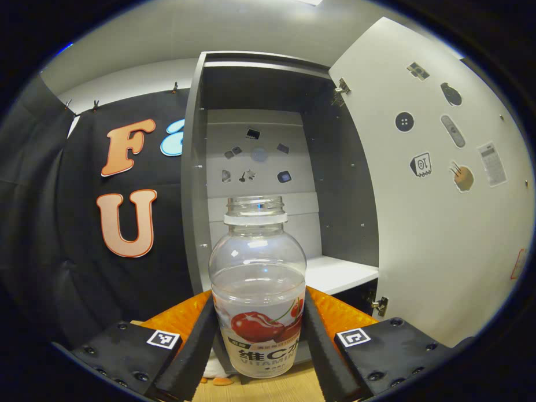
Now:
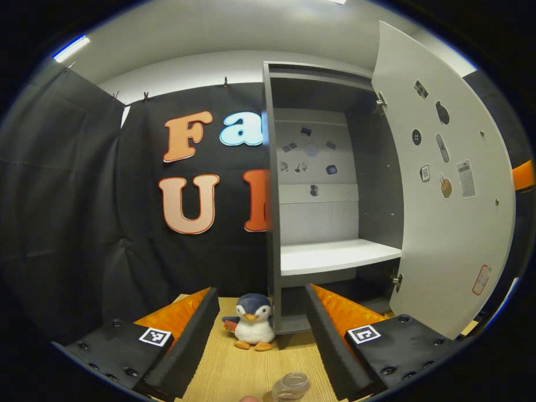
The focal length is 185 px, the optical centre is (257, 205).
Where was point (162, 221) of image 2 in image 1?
[102, 243]
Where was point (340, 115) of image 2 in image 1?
[294, 114]
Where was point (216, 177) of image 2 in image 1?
[153, 193]
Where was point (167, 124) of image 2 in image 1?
[110, 134]
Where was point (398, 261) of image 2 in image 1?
[375, 282]
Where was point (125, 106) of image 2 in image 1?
[75, 115]
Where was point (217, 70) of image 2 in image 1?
[171, 77]
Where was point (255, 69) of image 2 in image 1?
hidden
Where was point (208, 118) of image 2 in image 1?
[151, 127]
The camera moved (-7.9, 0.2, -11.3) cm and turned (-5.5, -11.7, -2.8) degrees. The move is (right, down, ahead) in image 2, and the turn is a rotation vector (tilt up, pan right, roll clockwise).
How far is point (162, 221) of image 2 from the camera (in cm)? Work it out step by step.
Same point in image 1: (102, 243)
Lens distortion: too large to triangulate
Depth ≈ 84.6 cm
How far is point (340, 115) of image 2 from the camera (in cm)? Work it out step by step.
Same point in image 1: (294, 114)
Lens distortion: too large to triangulate
Depth ≈ 66.9 cm
